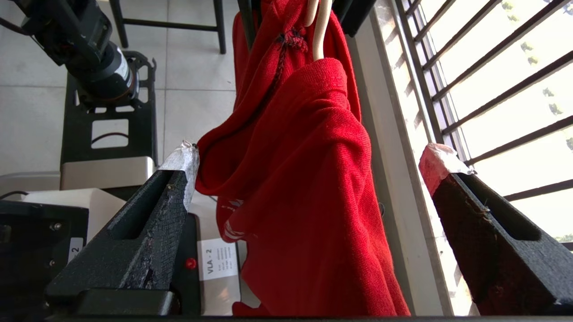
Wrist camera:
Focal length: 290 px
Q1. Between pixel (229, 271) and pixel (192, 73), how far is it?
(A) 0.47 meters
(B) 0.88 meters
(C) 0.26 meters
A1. B

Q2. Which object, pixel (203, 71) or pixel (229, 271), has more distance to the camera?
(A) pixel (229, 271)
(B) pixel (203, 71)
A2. B

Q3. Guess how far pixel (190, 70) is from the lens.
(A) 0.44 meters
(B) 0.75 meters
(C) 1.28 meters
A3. C

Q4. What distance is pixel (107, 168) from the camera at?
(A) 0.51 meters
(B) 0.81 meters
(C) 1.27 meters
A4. A

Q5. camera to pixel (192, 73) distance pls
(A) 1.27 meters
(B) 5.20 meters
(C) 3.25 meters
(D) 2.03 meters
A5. A

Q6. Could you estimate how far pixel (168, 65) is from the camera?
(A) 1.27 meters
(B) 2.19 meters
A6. A

